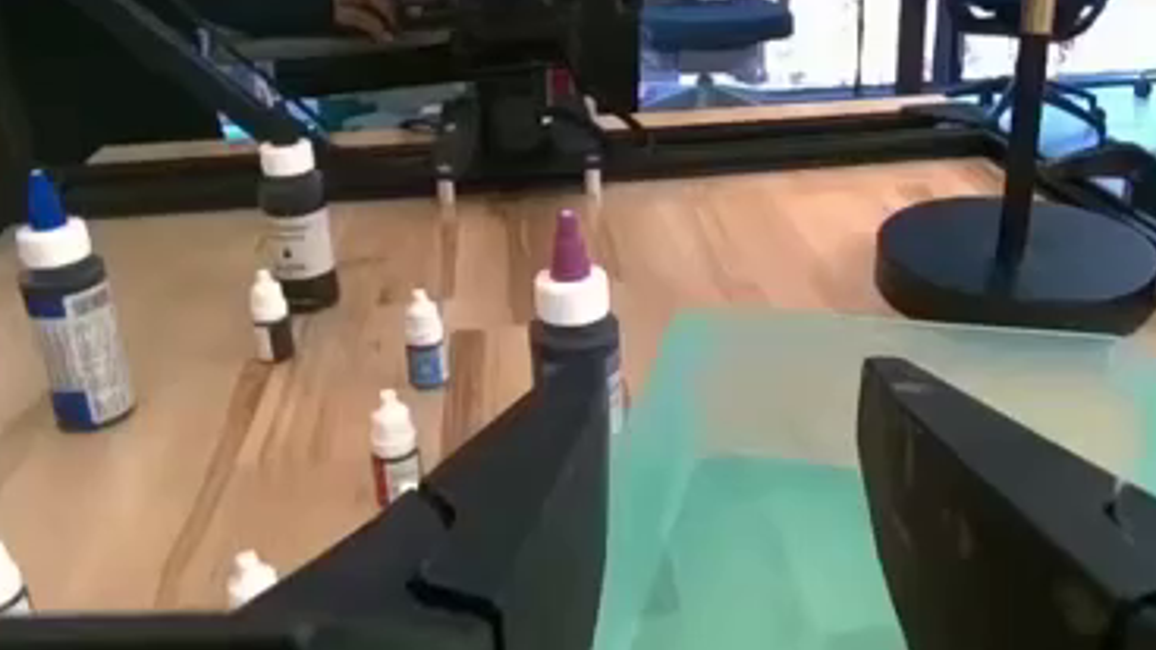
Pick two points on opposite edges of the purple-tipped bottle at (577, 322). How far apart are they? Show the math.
Actual size ≈ 3.0 cm
Opposite edges: (532, 327), (613, 319)
Size in the image = √((613 − 532)² + (327 − 319)²) = 81 px
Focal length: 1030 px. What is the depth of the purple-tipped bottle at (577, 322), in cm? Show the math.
Distance from the camera = focal length × actual size ÷ size in the image = 1030 × 3.0 ÷ 81 = 38.1 cm
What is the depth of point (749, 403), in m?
0.431
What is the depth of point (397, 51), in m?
1.009
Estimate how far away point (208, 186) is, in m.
0.738
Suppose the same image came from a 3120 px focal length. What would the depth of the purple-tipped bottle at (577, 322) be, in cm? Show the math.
Distance from the camera = focal length × actual size ÷ size in the image = 3120 × 3.0 ÷ 81 = 115.6 cm
